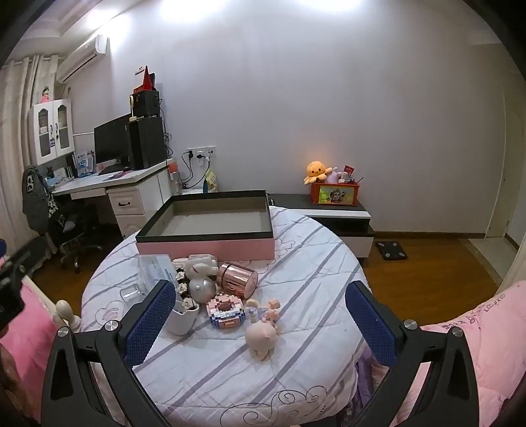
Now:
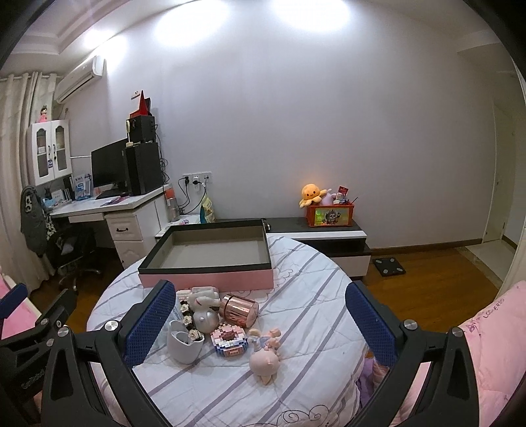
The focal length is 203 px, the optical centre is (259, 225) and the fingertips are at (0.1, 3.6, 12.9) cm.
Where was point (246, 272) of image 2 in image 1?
[246, 240]
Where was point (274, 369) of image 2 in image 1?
[271, 343]
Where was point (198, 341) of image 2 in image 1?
[192, 310]
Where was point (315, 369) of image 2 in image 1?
[314, 345]
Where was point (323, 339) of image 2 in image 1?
[324, 314]
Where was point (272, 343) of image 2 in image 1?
[270, 315]
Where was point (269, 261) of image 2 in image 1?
[271, 231]
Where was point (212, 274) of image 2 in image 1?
[211, 241]
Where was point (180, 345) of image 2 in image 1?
[172, 315]
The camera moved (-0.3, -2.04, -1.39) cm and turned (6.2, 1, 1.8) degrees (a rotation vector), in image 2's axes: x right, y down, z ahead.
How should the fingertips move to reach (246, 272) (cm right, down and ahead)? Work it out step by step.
In image 1: (246, 240)
Lens distortion: small
Corrected for the turn = (246, 240) rotated by (-6.2, -1, -1.8) degrees = (243, 263)
Parallax in y = 263 - 272 = -9 px, too small to triangulate
Depth ≈ 37.2 cm
Right of the camera ≈ -2.5 cm
Down from the camera ≈ 8.8 cm
From the fingertips = (right, down, depth) - fingertips = (-2.5, 8.8, 37.2) - (0.1, 3.6, 12.9) = (-2.6, 5.2, 24.3) cm
Would closing now pinch that exact spot? no
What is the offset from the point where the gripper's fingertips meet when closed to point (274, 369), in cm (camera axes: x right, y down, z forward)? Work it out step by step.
In image 1: (271, 343)
Lens distortion: too large to triangulate
Depth ≈ 20.2 cm
Right of the camera ≈ 1.9 cm
Down from the camera ≈ 17.6 cm
From the fingertips = (right, down, depth) - fingertips = (1.9, 17.6, 20.2) - (0.1, 3.6, 12.9) = (1.8, 14.0, 7.3) cm
Would closing now pinch that exact spot? no
